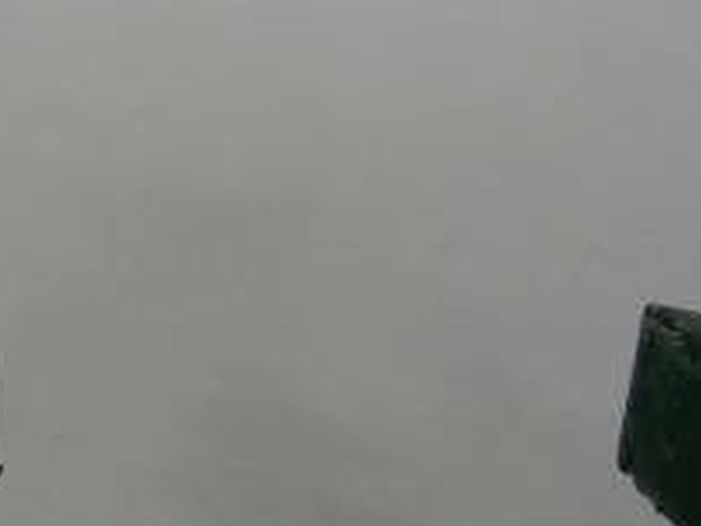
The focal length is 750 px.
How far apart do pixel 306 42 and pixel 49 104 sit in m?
0.076

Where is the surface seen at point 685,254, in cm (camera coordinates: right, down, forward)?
(7.7, -0.2, 18.8)

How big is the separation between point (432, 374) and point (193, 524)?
58 mm

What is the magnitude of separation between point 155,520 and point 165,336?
4.0cm

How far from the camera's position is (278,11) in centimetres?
23.0

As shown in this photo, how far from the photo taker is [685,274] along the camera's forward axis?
0.603ft

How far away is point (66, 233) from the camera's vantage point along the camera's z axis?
0.167 m

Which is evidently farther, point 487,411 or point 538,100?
point 538,100

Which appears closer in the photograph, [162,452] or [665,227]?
[162,452]

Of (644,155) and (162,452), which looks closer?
(162,452)

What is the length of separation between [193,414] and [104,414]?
1.8 centimetres

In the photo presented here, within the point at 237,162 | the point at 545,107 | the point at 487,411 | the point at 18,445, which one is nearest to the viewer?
the point at 18,445

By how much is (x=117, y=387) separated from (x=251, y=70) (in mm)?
106

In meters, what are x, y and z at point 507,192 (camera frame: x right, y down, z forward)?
(0.038, -0.017, 0.193)

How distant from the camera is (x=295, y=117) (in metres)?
0.201

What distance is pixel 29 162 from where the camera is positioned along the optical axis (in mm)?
179

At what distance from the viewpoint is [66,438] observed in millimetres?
136

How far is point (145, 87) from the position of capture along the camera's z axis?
0.202m

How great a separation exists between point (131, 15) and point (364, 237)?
107 mm

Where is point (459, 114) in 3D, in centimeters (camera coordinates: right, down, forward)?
(2.8, -4.0, 21.0)

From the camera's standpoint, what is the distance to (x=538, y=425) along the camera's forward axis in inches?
6.06

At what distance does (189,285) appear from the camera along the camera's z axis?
0.534ft

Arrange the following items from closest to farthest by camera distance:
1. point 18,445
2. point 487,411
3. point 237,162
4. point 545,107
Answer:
point 18,445
point 487,411
point 237,162
point 545,107
